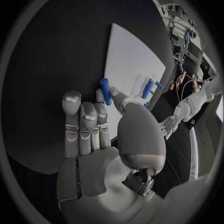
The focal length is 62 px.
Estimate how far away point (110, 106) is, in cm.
17.0
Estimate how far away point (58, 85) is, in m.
0.074
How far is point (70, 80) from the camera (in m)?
0.082
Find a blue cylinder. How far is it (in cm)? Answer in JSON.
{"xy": [148, 88], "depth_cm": 18.1}
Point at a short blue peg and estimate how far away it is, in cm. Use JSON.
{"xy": [106, 91], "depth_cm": 12.0}
